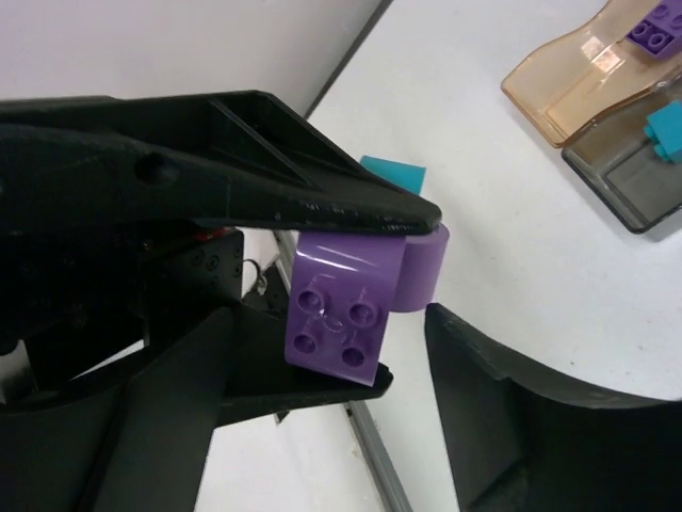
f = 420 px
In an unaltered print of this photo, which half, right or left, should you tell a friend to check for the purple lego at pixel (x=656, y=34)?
Right
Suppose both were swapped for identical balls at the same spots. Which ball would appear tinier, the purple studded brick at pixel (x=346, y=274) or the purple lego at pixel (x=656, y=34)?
The purple lego
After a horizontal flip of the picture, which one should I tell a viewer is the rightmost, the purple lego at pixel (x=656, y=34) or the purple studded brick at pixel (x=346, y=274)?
The purple studded brick
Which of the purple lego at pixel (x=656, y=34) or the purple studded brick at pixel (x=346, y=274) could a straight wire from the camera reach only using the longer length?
The purple lego
